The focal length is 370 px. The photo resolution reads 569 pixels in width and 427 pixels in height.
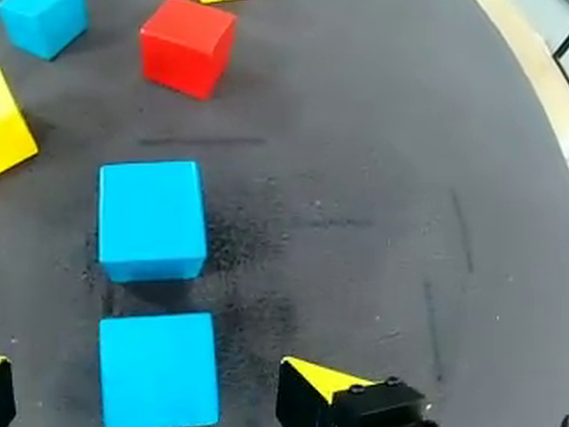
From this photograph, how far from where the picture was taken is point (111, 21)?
0.530 feet

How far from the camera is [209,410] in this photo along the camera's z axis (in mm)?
84

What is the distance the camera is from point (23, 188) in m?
0.12

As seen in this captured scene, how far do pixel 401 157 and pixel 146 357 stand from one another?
0.14 meters

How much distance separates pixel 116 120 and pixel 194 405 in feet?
0.38

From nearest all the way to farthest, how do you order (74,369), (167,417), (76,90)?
1. (167,417)
2. (74,369)
3. (76,90)

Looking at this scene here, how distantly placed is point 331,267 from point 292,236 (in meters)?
0.02

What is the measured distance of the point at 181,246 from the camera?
9.8cm

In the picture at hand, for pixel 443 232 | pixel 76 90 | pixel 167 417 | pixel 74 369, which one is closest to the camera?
pixel 167 417

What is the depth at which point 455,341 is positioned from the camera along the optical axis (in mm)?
149

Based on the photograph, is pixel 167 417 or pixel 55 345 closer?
pixel 167 417

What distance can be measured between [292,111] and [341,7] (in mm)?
108

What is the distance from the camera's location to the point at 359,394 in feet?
0.26

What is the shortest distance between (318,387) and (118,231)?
68 mm

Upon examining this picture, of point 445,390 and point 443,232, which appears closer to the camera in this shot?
point 445,390

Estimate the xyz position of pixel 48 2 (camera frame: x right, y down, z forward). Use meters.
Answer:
(-0.096, -0.099, 0.122)

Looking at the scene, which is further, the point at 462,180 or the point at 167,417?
the point at 462,180

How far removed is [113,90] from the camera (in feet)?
0.47

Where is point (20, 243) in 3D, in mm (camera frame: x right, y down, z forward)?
(-94, 10, 109)

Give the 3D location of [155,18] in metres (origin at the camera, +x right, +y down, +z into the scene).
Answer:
(-0.047, -0.082, 0.132)

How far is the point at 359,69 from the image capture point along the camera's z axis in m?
0.19

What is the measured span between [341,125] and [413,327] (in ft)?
0.31

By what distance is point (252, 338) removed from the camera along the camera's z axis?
0.12 meters
